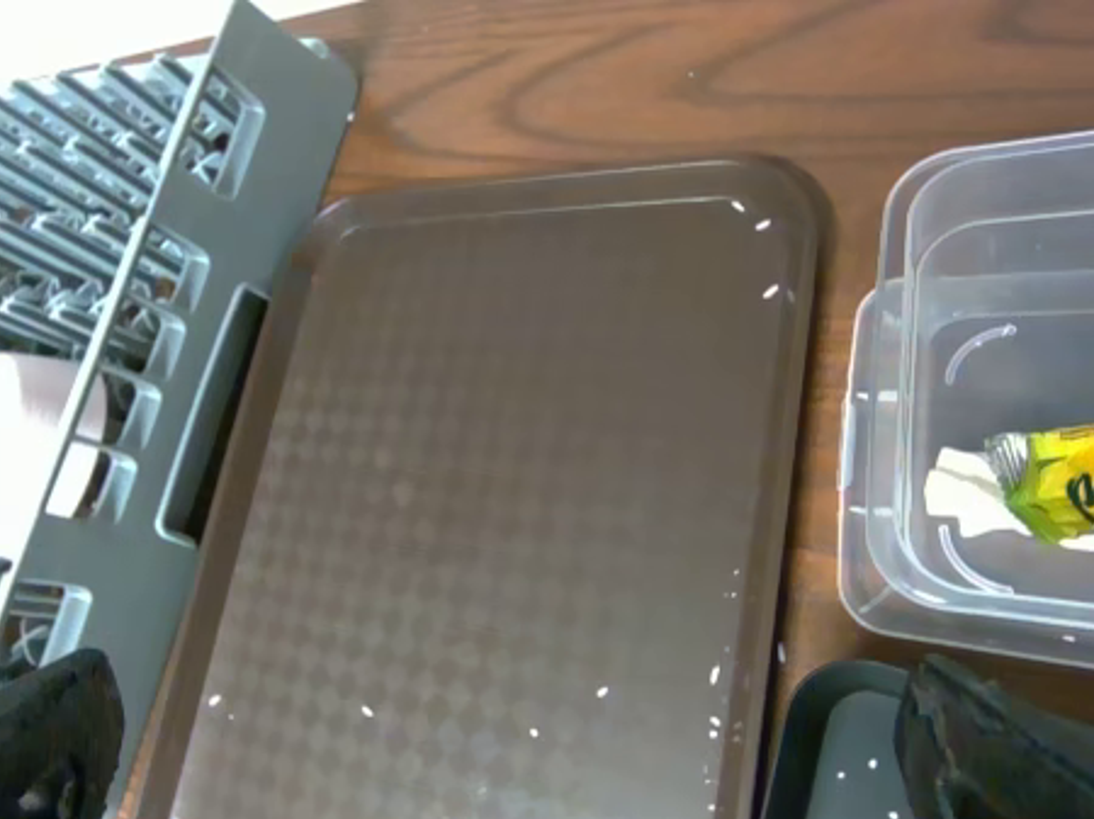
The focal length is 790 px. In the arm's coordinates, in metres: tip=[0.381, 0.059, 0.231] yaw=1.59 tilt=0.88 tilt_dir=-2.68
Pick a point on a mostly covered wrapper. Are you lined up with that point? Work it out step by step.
Mostly covered wrapper: at (980, 496)
Spot straight below the gripper: (785, 717)
Offset right in the image ≈ 0.072 m
Offset up in the image ≈ 0.070 m
Image right, in the arm's axes = (cos(yaw), sin(yaw)) = (cos(1.59), sin(1.59)) = (-0.019, 1.000)
Image up, in the arm's axes = (-sin(yaw), cos(yaw)) = (-1.000, -0.019)
Move = offset right · image right + offset up · image up = 0.072 · (-0.019, 1.000) + 0.070 · (-1.000, -0.019) = (-0.071, 0.071) m
Target = tip + move = (0.381, 0.059) + (-0.071, 0.071) = (0.310, 0.130) m
Length of the move = √((-0.071)² + 0.071²) = 0.100 m
Lined up (within 0.02 m)? 0.100 ≥ 0.02, so no
